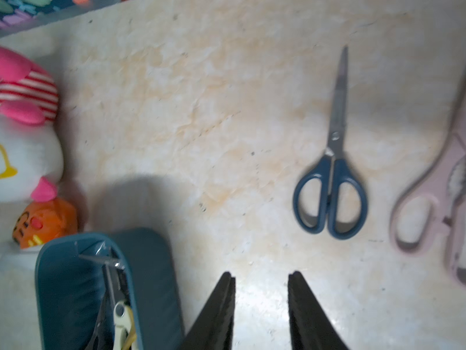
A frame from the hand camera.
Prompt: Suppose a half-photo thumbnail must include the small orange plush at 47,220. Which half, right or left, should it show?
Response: left

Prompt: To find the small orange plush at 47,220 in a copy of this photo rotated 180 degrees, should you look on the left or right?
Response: right

